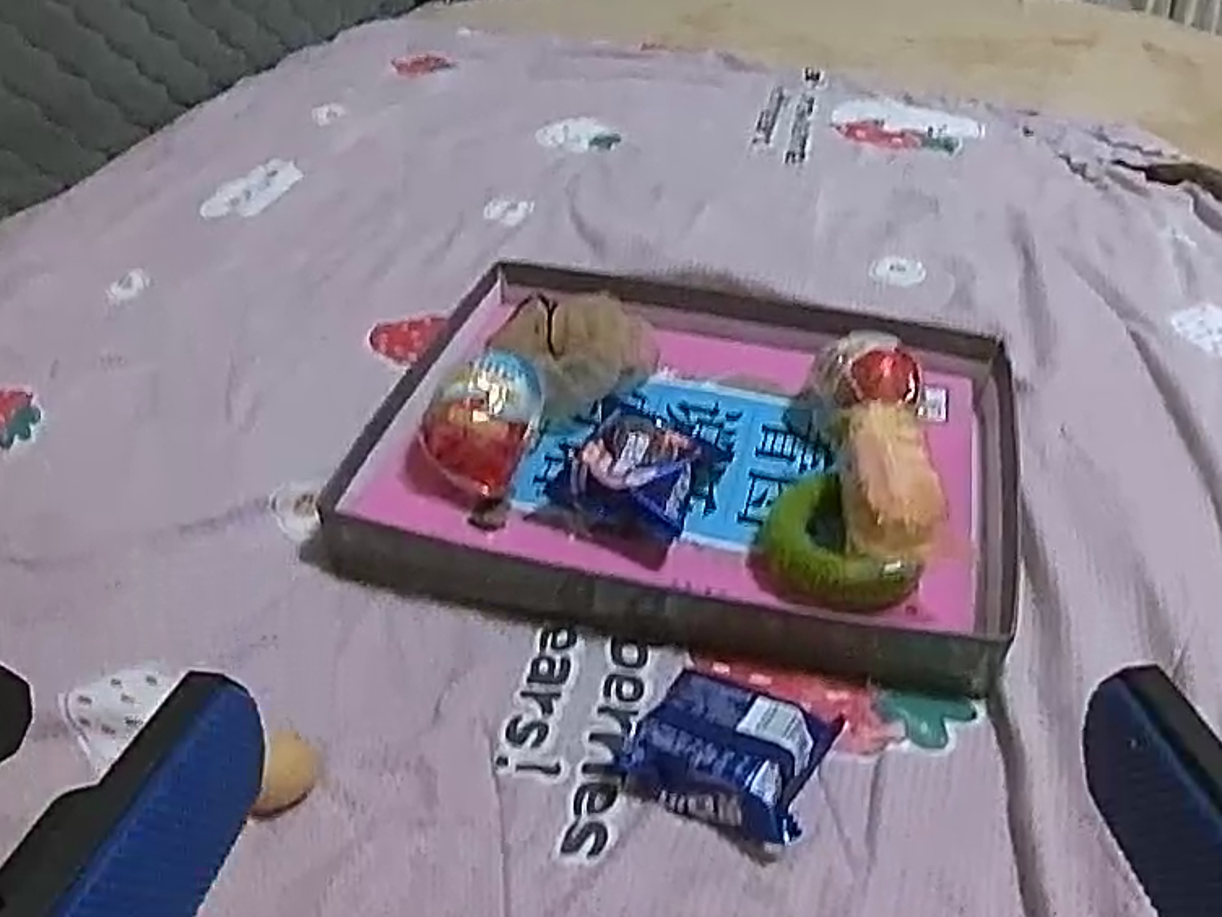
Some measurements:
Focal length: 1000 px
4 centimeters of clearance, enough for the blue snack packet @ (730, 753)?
no
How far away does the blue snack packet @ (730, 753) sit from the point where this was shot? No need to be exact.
Its depth is about 33 centimeters.
